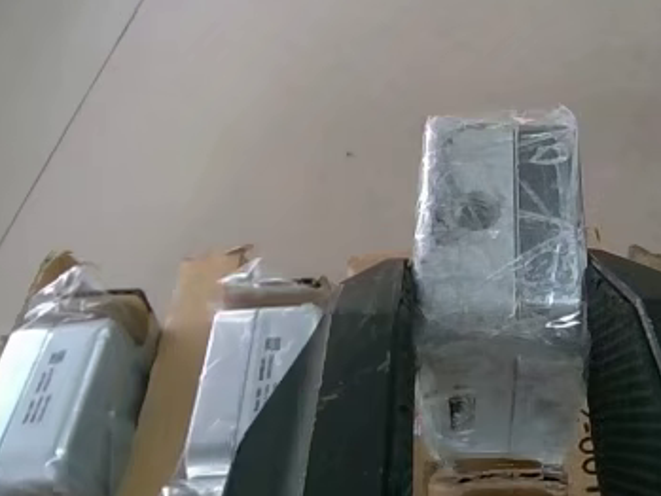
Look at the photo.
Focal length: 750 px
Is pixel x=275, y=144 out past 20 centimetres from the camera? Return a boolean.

True

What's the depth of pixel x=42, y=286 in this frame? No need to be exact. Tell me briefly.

Approximately 19 centimetres.

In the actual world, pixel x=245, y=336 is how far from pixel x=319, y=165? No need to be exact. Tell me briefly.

About 12 centimetres apart.

